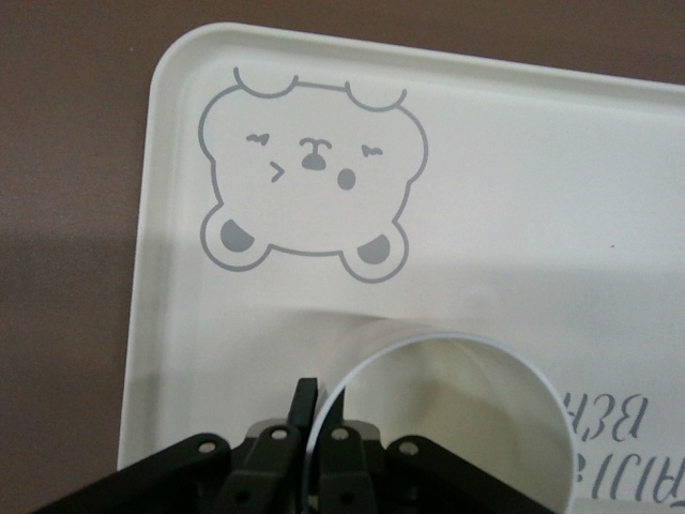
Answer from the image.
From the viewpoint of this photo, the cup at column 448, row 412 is nineteen centimetres away.
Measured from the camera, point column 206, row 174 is eighteen centimetres away.
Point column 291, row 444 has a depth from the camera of twelve centimetres.
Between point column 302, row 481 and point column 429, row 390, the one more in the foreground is point column 302, row 481.
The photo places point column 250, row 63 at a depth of eighteen centimetres.
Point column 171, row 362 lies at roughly eighteen centimetres from the camera.
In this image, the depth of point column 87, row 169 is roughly eighteen centimetres.
